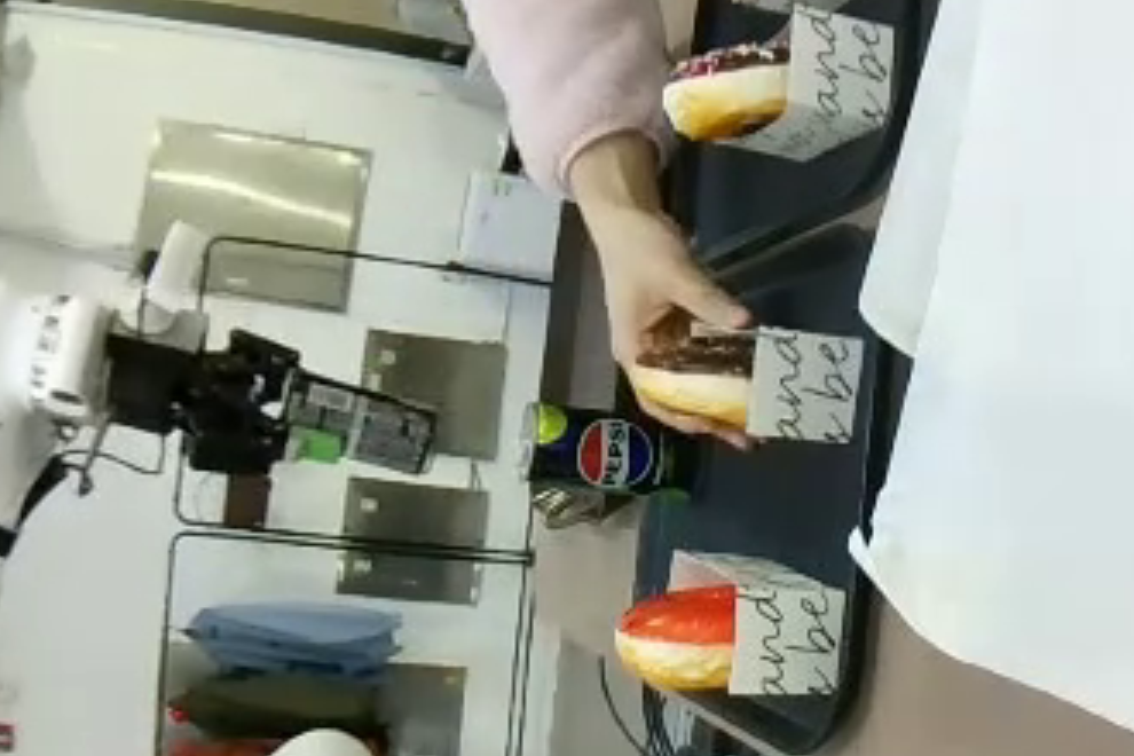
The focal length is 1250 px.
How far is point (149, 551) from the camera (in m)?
2.835
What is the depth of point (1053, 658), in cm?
39.8
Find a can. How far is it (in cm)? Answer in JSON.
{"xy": [603, 451], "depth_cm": 77.4}
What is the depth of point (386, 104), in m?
3.056
